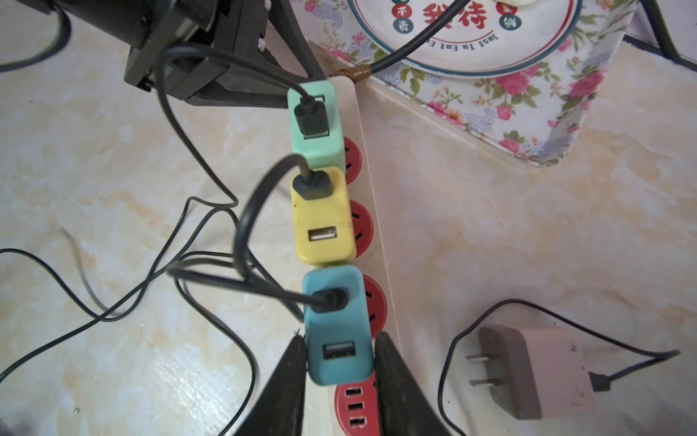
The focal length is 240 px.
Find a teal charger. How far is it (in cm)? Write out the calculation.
Pixel: (337, 332)
Edge pixels: (305, 327), (368, 322)
Size in the image = √((368 - 305)² + (327 - 322)²) = 63 px
True size ≈ 2.4 cm
Depth = focal length × true size / size in the image = 240 × 2.4 / 63 = 9.1 cm
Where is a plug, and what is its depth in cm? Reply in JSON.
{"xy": [538, 380], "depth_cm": 13.4}
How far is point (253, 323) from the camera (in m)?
0.173
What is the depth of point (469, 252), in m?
0.181
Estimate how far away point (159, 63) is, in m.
0.119
